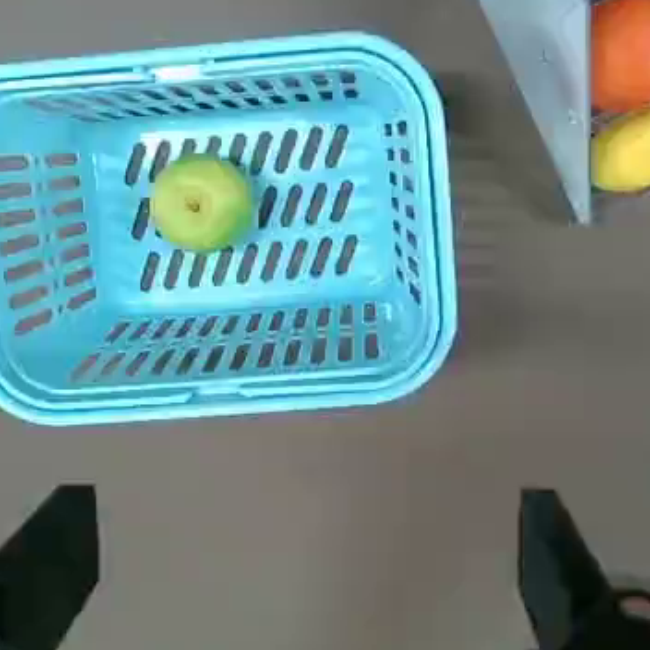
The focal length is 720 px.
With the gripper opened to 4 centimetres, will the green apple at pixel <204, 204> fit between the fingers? no
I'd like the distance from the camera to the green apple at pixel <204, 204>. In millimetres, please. 554 millimetres.
